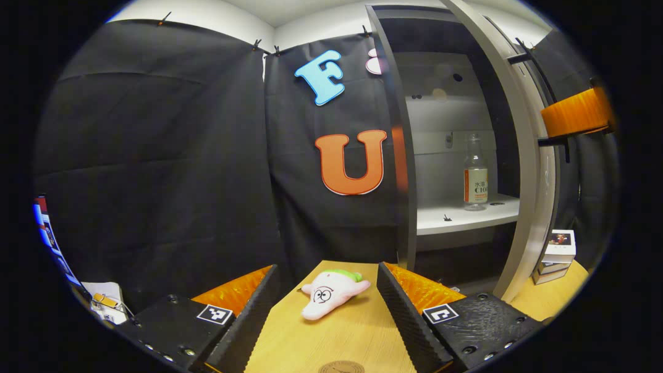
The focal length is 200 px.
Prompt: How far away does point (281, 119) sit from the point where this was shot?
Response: 846 millimeters

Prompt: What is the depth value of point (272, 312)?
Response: 442 millimeters

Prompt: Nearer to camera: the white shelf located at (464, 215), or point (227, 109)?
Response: the white shelf located at (464, 215)

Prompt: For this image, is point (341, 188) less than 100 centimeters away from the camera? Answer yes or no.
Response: yes

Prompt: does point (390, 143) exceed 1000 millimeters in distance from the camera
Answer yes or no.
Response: no

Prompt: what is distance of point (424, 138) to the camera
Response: 521 millimeters

